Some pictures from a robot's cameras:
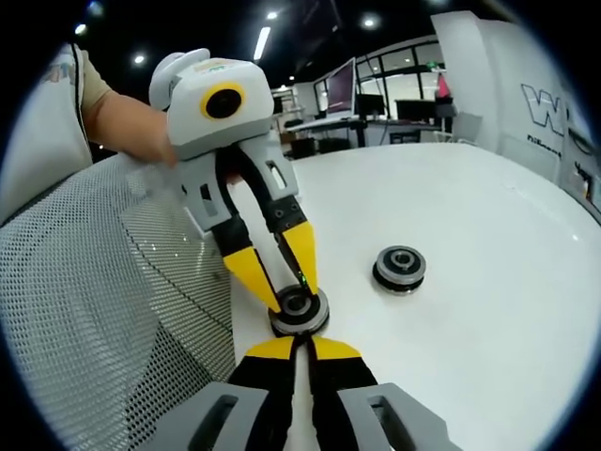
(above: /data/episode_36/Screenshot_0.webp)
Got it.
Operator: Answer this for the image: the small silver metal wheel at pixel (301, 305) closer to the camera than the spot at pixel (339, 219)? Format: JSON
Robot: {"value": true}
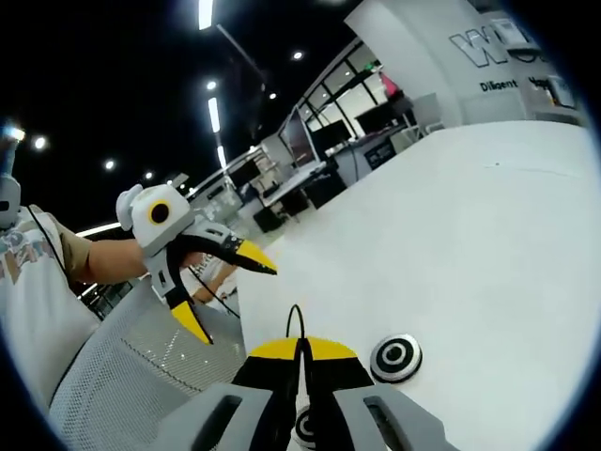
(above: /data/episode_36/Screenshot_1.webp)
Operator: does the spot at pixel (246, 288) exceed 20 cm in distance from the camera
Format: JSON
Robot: {"value": true}
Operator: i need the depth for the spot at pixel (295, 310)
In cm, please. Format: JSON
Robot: {"value_cm": 27.4}
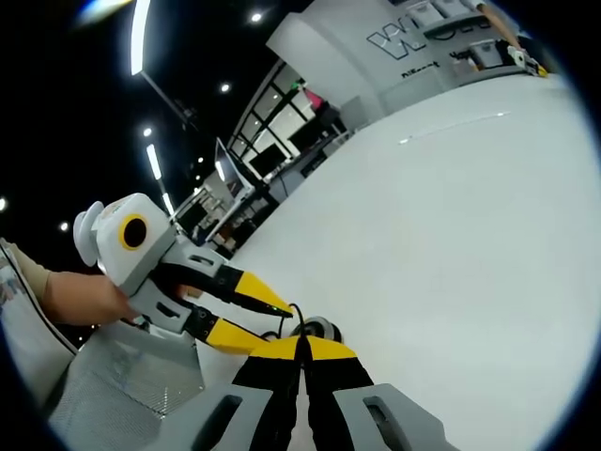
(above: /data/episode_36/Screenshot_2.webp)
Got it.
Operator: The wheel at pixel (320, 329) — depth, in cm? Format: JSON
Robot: {"value_cm": 13.8}
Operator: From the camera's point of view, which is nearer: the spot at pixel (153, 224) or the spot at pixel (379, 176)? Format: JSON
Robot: {"value": "spot at pixel (153, 224)"}
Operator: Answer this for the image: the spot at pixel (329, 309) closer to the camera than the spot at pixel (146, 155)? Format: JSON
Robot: {"value": true}
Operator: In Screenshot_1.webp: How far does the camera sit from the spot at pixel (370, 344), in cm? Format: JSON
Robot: {"value_cm": 16.6}
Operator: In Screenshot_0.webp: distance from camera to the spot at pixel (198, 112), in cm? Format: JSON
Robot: {"value_cm": 7.9}
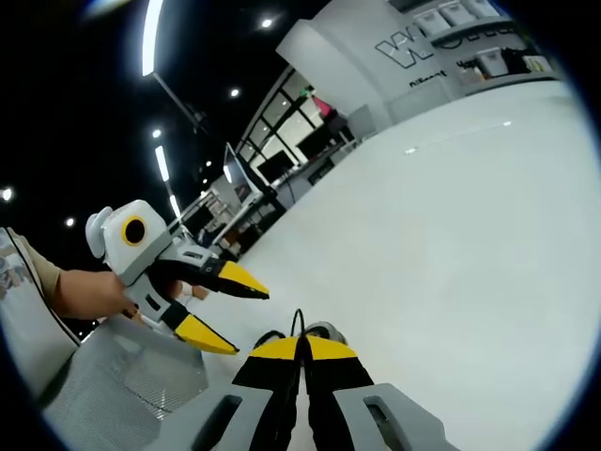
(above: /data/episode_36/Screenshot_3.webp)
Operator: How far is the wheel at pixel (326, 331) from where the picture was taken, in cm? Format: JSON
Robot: {"value_cm": 14.0}
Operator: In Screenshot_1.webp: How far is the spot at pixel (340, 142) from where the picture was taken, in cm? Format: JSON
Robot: {"value_cm": 230.6}
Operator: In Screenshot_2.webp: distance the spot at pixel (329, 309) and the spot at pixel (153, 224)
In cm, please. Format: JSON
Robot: {"value_cm": 16.8}
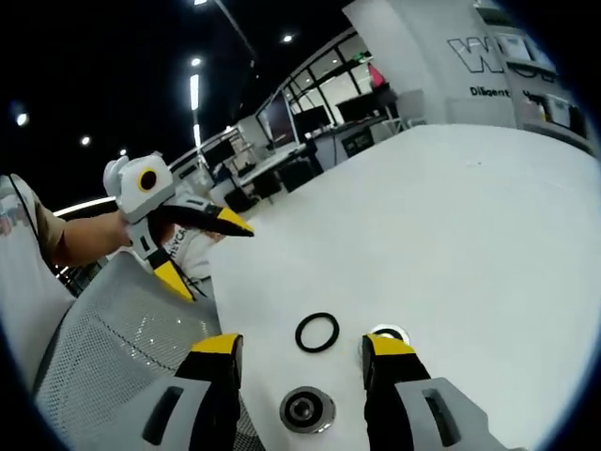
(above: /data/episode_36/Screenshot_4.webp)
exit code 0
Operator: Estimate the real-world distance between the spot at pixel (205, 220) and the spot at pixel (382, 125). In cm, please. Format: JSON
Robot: {"value_cm": 222.0}
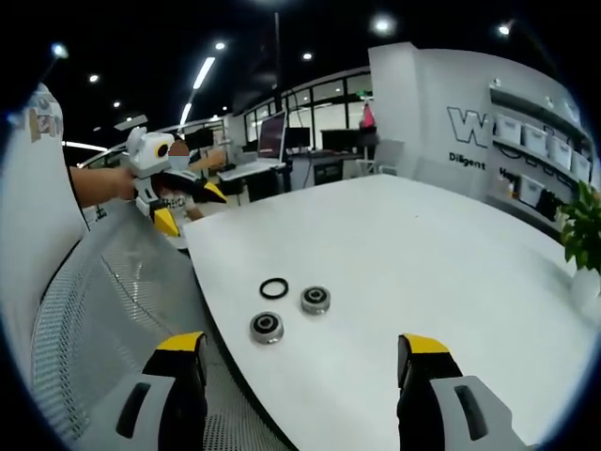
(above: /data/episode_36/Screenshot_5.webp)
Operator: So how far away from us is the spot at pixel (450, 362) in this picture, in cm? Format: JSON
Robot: {"value_cm": 7.8}
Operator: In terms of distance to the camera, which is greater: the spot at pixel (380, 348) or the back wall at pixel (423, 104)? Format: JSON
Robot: {"value": "back wall at pixel (423, 104)"}
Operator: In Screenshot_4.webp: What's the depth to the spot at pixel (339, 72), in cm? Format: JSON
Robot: {"value_cm": 251.6}
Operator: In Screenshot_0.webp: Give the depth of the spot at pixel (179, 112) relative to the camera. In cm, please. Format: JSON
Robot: {"value_cm": 7.5}
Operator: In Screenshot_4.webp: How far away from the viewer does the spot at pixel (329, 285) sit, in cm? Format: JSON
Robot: {"value_cm": 23.8}
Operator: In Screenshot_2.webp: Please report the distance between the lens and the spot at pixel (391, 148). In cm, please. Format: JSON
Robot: {"value_cm": 39.5}
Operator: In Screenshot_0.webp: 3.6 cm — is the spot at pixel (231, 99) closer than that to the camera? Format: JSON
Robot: {"value": false}
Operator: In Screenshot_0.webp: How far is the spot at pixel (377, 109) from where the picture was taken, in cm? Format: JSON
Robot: {"value_cm": 201.2}
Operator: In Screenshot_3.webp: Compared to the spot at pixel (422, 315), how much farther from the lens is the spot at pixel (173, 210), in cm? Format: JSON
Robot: {"value_cm": 394.2}
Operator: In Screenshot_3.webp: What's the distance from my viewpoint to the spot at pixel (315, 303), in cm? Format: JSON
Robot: {"value_cm": 21.1}
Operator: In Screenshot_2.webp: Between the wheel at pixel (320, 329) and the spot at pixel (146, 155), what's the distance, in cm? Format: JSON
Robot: {"value_cm": 342.4}
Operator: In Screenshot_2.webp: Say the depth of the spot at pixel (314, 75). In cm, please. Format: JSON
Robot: {"value_cm": 172.7}
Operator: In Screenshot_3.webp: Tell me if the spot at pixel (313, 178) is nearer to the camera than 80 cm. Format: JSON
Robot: {"value": false}
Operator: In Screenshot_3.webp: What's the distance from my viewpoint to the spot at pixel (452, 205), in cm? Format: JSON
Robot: {"value_cm": 17.3}
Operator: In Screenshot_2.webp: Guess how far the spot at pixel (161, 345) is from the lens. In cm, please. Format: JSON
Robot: {"value_cm": 24.6}
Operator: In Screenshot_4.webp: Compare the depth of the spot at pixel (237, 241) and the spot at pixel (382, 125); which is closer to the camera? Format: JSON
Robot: {"value": "spot at pixel (237, 241)"}
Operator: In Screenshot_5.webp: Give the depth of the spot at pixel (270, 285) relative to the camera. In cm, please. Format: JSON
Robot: {"value_cm": 31.8}
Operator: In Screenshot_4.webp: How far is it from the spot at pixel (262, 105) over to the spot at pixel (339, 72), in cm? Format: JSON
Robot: {"value_cm": 209.6}
